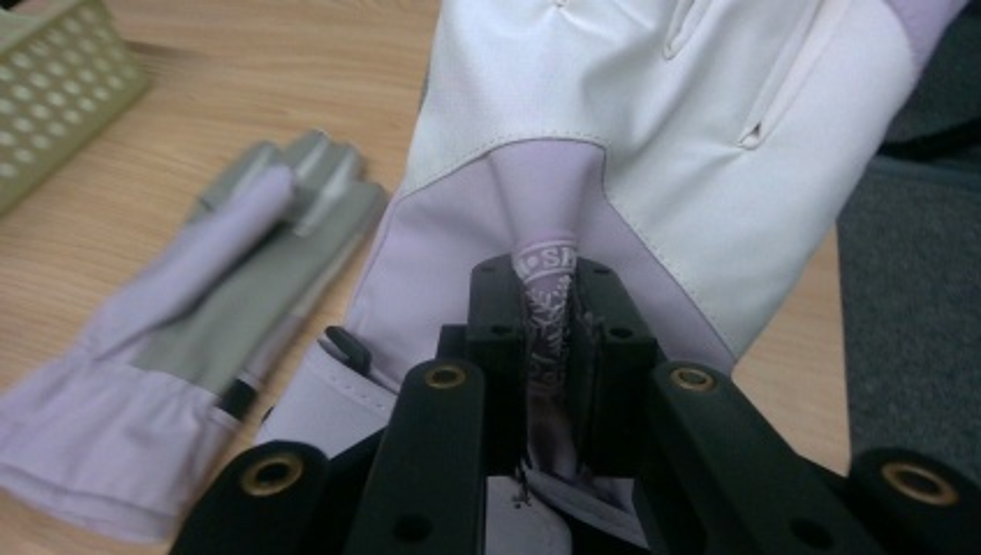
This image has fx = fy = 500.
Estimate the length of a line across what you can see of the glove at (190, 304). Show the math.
True size ~ 23.9 cm
Edges: (54, 515), (299, 139)
Size in the image = sqrt((299 - 54)**2 + (515 - 139)**2) = 449 px
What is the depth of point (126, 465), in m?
0.211
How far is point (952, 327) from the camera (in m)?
0.886
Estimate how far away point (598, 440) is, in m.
0.079
